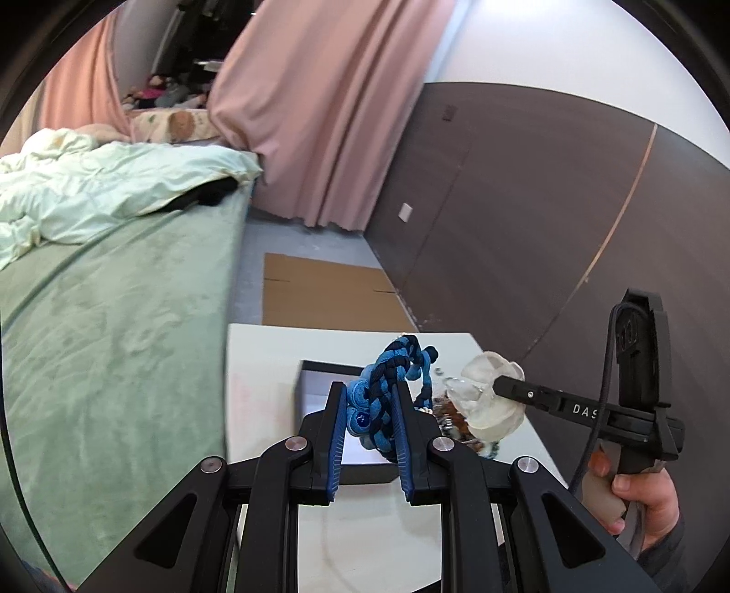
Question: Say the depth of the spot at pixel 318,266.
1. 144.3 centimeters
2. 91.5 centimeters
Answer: 1.

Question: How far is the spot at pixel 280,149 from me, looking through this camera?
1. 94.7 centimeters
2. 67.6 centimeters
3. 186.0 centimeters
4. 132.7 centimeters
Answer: 4.

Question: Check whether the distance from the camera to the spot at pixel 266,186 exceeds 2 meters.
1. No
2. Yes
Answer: 1.

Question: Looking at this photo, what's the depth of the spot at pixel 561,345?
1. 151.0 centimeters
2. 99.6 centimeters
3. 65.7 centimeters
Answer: 3.

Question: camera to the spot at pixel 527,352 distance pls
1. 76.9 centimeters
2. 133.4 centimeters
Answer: 1.

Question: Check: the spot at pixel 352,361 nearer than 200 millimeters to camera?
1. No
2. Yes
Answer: 1.

